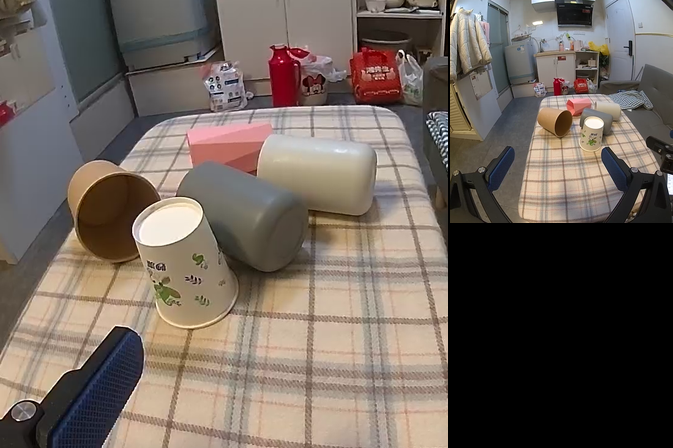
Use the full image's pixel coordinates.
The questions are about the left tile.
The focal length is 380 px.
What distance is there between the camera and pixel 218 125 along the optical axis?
0.574 m

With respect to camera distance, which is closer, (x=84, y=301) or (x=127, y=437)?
(x=127, y=437)

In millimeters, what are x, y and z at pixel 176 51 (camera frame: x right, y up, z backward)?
(-291, 926, -1893)

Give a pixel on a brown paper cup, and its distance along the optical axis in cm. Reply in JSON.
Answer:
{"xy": [109, 210], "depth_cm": 42.1}

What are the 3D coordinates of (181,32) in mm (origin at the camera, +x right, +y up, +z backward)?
(-265, 1003, -1813)

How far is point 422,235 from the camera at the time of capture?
30.9 centimetres

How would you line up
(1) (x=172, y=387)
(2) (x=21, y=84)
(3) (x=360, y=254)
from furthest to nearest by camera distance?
1. (2) (x=21, y=84)
2. (3) (x=360, y=254)
3. (1) (x=172, y=387)

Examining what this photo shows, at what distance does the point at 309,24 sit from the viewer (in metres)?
1.718

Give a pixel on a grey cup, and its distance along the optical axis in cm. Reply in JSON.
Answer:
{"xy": [244, 214], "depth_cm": 29.1}

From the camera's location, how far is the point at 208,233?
0.883ft

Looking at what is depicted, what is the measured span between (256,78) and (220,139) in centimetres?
173.1

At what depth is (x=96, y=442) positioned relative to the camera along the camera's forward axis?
0.262 ft

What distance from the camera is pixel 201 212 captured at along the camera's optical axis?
267 mm

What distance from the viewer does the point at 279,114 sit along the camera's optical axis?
0.563m

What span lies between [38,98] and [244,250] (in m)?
1.468

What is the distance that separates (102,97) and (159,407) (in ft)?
6.316

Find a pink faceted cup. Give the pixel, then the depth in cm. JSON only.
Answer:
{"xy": [229, 143], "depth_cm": 40.8}

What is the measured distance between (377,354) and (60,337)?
0.267m

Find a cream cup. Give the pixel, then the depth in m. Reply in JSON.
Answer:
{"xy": [320, 174], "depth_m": 0.324}

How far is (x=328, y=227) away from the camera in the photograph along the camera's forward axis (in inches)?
13.67

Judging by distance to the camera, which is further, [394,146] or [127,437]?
[394,146]
